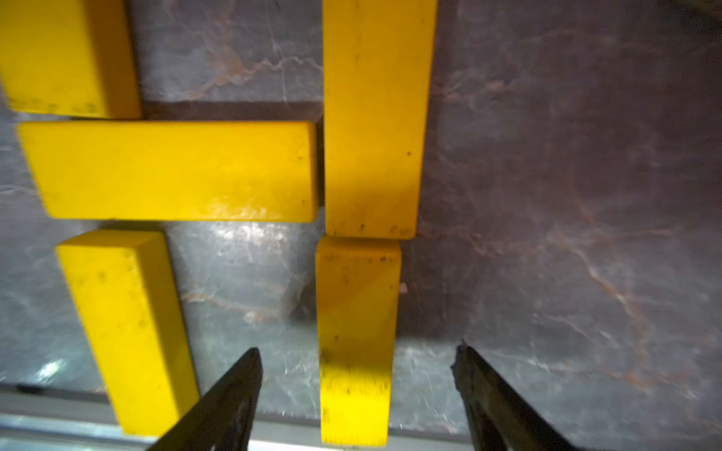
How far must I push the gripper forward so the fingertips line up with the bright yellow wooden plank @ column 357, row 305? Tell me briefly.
Looks like 0.7 centimeters.
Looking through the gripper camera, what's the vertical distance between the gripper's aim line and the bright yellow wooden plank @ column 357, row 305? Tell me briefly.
Just 2.1 centimeters up.
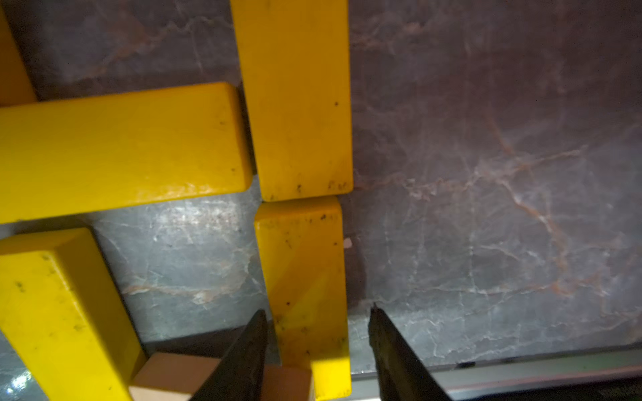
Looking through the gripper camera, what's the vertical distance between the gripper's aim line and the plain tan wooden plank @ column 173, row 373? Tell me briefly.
Just 1.8 centimeters down.
